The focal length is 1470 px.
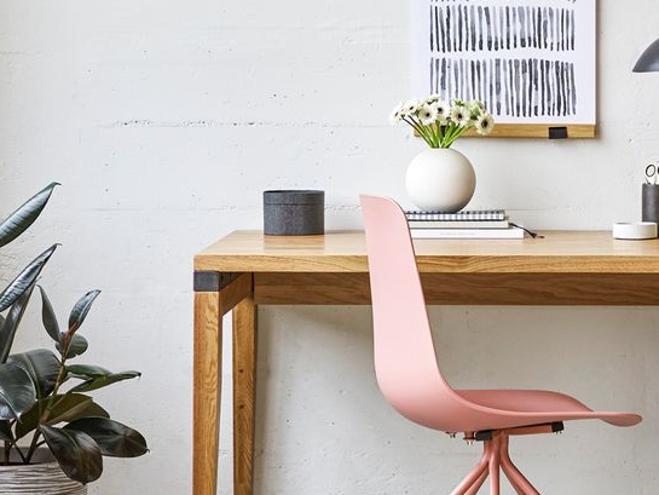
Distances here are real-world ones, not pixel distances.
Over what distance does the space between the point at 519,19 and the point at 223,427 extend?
1195mm

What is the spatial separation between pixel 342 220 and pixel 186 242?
1.23 ft

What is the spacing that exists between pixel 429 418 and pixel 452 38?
1.14 meters

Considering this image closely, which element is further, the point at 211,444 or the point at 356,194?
the point at 356,194

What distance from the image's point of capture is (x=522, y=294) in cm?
339

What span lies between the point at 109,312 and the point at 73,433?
652 millimetres

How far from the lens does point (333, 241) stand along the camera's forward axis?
3153mm

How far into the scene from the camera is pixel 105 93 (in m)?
3.55

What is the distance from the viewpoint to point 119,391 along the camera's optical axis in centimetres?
359

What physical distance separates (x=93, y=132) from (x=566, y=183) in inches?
44.2

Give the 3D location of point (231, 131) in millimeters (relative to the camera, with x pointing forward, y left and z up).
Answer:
(3516, 228, 273)

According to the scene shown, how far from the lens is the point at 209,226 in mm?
3539

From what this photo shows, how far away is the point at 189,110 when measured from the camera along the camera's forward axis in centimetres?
353

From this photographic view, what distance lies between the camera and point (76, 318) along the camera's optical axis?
299 cm

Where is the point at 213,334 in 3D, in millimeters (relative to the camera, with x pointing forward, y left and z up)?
(2906, 225, -171)

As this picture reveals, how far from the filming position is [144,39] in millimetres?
3531

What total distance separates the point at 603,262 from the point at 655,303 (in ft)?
1.99

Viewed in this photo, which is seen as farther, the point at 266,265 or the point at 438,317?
the point at 438,317

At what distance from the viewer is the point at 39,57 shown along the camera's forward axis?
356cm

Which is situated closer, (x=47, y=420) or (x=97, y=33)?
(x=47, y=420)

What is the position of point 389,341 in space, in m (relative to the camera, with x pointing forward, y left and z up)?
(2.61, -0.11, -0.17)
